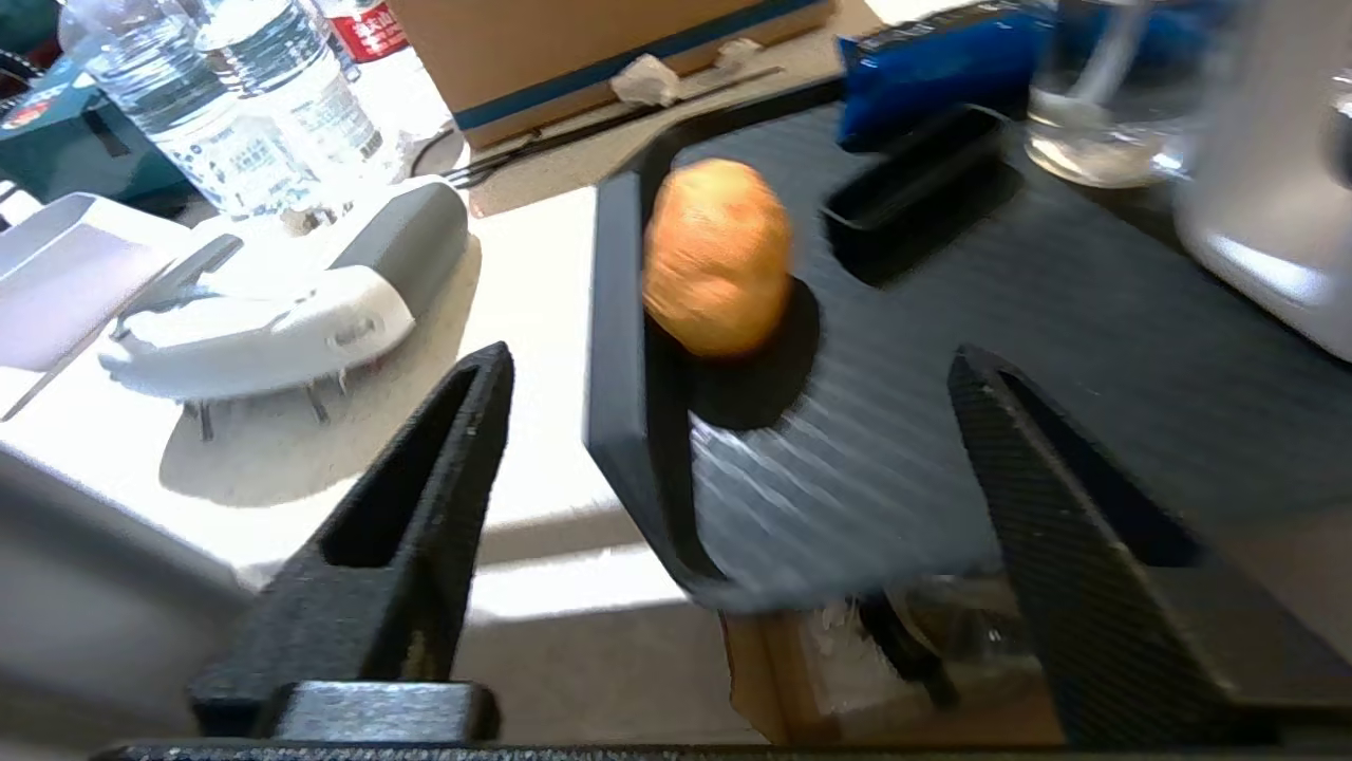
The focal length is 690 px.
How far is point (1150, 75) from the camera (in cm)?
26.6
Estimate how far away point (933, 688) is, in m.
0.894
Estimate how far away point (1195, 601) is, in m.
0.072
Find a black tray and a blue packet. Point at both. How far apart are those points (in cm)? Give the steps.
Black tray: pixel (800, 495), depth ≈ 25.1 cm
Blue packet: pixel (951, 59), depth ≈ 34.2 cm
Gap in the image plane ≈ 22.4 cm
Depth gap = 34.2 − 25.1 = 9.1 cm
Straight-line distance = √(gap in the image plane² + depth gap²) = √(22.4² + 9.1²) = 24.2 cm
